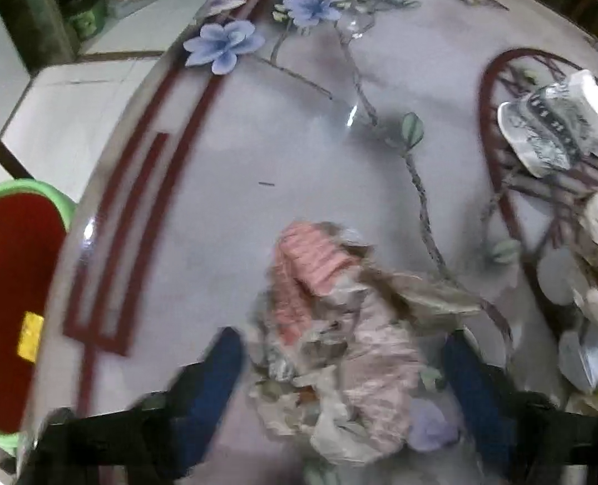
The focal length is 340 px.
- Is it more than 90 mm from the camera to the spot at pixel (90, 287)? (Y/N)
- Y.
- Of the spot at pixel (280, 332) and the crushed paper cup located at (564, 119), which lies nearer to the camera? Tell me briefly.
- Closer: the spot at pixel (280, 332)
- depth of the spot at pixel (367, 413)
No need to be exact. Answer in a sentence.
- Its depth is about 89 mm.
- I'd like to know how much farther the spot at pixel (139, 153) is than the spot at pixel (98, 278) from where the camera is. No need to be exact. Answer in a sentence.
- My estimate is 27 mm.
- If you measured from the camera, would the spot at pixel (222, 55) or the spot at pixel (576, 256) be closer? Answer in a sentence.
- The spot at pixel (576, 256) is the nearer one.
